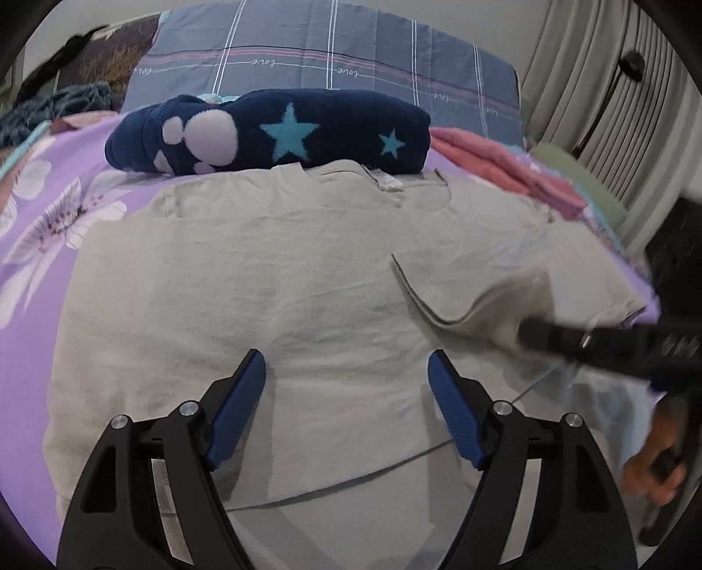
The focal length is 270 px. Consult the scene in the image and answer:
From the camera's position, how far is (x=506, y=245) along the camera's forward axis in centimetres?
20.7

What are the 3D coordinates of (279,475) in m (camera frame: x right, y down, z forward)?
(-0.025, 0.071, 0.080)

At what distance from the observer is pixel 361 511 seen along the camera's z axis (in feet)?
0.249

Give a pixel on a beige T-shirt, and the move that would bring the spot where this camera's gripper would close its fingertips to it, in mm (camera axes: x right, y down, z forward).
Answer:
(263, 281), offset (-43, -37, 7)

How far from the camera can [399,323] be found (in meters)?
0.138

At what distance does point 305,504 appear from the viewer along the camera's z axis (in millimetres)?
74

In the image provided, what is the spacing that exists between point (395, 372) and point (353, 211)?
115 millimetres

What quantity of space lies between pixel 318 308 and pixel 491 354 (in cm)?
10.2

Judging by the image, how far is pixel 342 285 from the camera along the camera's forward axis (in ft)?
0.479

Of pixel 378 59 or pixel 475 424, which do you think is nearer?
pixel 475 424

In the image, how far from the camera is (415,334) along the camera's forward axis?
0.444 feet

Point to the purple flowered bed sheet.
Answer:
(48, 219)

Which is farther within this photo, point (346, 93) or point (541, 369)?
point (346, 93)

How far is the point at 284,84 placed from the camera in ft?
1.873

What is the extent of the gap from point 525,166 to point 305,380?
37.1 centimetres

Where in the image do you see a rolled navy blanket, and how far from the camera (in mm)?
(272, 132), 214 mm

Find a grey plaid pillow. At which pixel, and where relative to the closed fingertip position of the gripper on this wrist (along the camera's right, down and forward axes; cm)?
[329, 57], offset (-5.2, -71.8, 46.7)

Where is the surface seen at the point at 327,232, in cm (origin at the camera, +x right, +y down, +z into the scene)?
(-1.2, -3.3, 16.9)

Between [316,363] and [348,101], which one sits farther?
[348,101]

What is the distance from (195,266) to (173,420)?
0.094 m

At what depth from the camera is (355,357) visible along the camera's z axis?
120 millimetres
